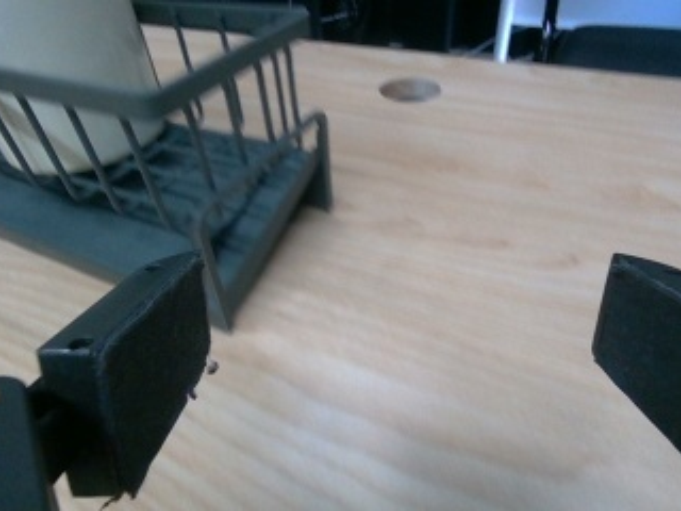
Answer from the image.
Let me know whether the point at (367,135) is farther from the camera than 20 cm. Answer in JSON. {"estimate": true}
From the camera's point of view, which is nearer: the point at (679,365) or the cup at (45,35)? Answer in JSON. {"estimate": "point at (679,365)"}
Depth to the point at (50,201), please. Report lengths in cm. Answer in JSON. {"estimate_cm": 24.9}
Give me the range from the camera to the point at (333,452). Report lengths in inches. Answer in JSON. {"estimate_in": 6.1}
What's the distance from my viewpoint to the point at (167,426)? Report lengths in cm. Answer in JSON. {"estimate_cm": 7.5}
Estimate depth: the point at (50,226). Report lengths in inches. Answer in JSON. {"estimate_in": 9.3}
